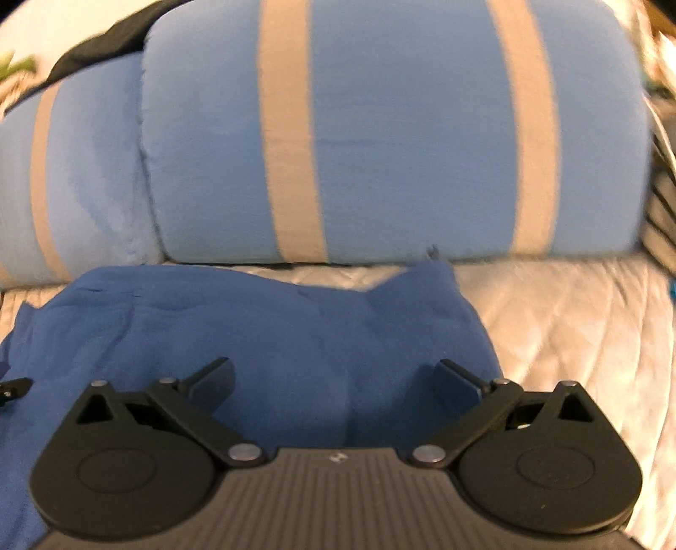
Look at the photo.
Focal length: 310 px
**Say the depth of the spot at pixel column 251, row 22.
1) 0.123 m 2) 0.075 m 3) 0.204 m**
3

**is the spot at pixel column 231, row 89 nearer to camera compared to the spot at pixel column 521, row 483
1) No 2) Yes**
1

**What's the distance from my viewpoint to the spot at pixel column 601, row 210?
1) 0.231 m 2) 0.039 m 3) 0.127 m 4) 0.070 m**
1

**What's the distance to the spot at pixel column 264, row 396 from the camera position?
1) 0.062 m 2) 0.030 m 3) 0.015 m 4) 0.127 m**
4

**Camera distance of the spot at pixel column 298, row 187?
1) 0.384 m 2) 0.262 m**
2

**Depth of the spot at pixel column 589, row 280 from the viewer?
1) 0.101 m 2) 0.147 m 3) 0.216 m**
3

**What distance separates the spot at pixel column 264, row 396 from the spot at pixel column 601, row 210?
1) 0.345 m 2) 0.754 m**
1

